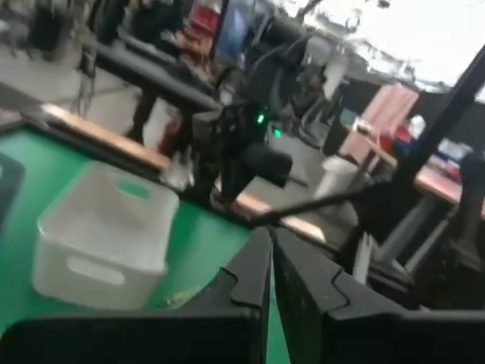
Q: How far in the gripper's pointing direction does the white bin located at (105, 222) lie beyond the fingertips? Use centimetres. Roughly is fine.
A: 35 centimeters
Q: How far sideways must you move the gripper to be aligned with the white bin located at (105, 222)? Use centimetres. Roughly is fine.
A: left 22 centimeters
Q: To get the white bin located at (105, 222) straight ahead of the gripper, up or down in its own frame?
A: down
